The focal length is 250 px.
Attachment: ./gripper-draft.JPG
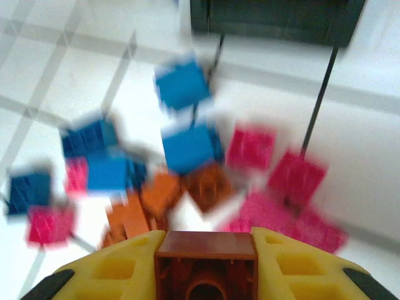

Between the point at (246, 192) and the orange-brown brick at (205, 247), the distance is five inches.
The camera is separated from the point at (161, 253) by three inches.
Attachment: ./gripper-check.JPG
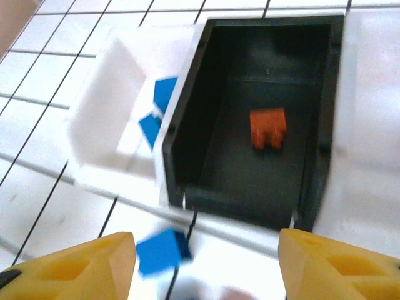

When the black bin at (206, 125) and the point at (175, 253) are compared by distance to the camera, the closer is the point at (175, 253).
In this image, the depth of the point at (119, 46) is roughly eleven inches.
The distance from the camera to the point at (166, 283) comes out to nine inches.
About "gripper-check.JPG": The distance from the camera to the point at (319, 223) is seven inches.
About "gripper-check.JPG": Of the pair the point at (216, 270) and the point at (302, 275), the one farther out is the point at (216, 270).
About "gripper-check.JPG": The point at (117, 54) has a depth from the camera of eleven inches.
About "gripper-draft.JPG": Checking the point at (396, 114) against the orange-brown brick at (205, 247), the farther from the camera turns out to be the point at (396, 114).
